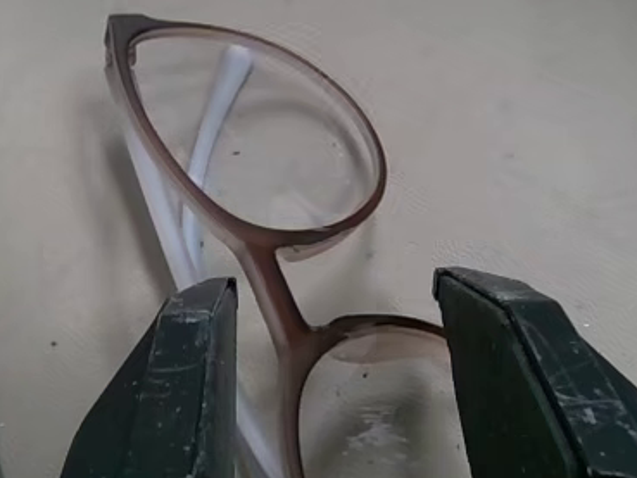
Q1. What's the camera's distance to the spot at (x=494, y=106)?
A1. roughly 14.2 cm

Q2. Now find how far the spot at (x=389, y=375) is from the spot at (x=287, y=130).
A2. roughly 5.4 cm

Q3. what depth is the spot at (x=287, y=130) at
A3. roughly 13.9 cm

